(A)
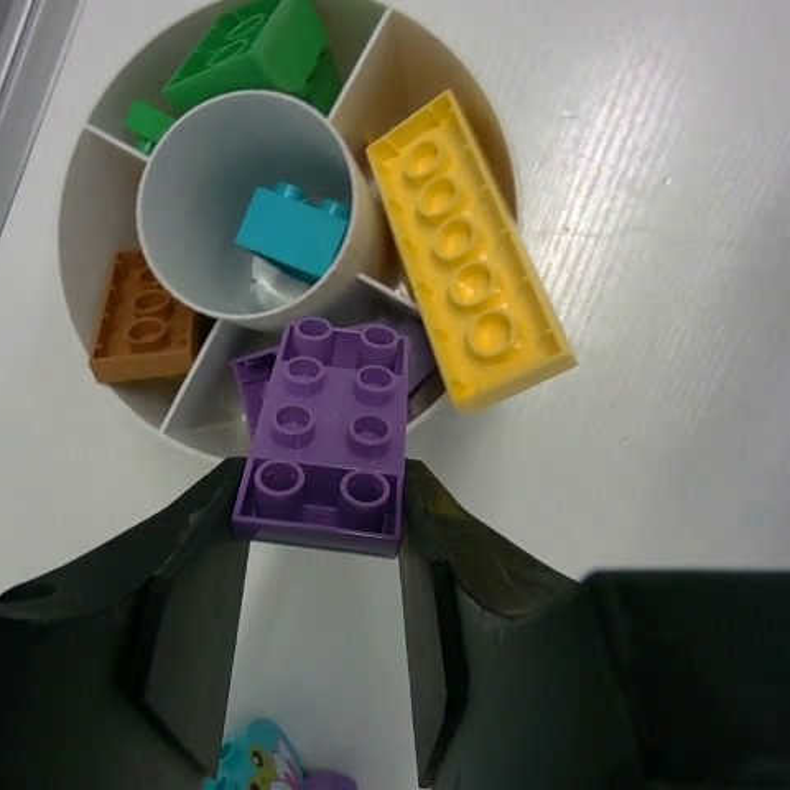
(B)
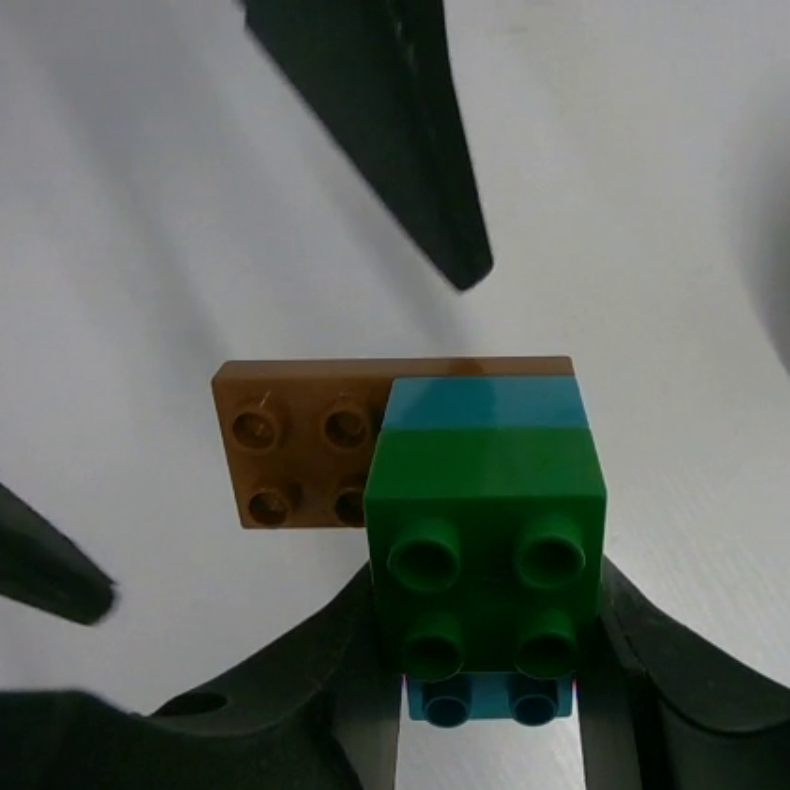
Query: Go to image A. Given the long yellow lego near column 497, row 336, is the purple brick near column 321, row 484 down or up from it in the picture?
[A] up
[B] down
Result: B
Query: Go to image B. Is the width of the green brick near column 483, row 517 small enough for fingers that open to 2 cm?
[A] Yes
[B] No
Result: B
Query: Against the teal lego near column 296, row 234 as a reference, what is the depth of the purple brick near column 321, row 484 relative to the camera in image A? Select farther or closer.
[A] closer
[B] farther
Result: A
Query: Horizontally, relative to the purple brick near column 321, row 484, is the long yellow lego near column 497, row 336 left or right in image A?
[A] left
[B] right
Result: B
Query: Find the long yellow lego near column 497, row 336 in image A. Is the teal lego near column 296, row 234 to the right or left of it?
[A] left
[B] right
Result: A
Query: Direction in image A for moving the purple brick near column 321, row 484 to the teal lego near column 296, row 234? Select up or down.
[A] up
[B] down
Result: A
